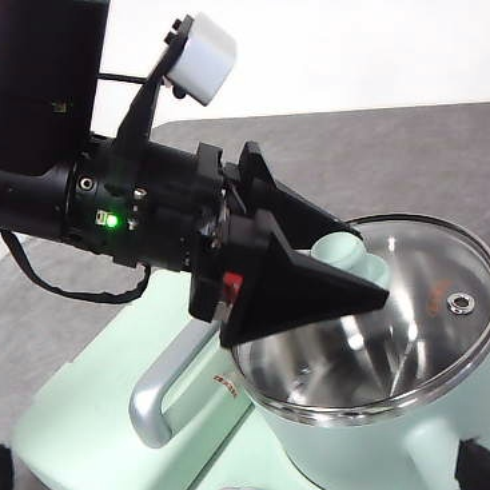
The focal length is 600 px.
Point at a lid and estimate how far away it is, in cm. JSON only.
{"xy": [455, 279], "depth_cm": 33.6}
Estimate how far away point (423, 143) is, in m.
0.712
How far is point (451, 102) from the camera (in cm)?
75.2
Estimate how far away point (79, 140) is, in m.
0.272
